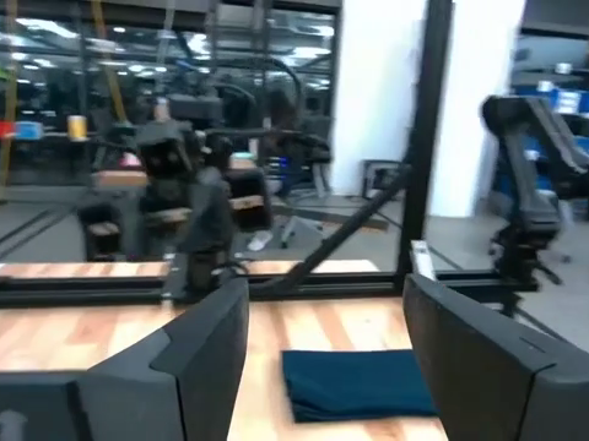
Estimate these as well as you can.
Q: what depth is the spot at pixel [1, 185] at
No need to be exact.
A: Roughly 4.0 m.
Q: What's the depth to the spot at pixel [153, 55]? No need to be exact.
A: Roughly 4.0 m.
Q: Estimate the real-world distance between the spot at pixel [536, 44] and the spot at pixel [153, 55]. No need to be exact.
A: 4.5 m
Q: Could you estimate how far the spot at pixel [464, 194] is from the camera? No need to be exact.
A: About 5.1 m.
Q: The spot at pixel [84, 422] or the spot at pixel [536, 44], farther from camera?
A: The spot at pixel [536, 44] lies farther out.
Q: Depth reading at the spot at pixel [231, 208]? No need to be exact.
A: Around 0.4 m.
